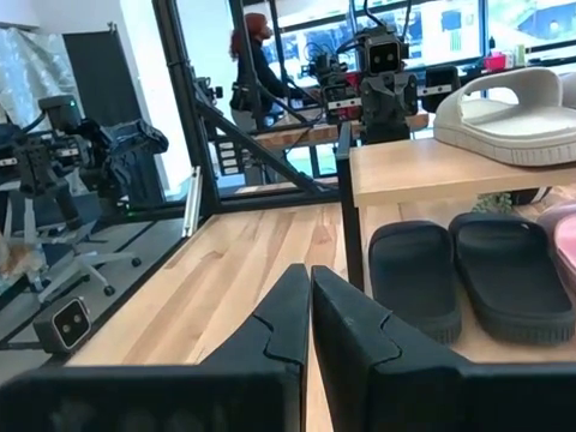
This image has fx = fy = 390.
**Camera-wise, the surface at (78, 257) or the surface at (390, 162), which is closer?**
the surface at (390, 162)

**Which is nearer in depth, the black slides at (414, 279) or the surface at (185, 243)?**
the black slides at (414, 279)

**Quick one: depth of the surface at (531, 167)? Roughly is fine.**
about 31 centimeters

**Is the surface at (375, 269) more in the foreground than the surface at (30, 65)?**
yes

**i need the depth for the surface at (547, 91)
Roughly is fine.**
about 39 centimeters

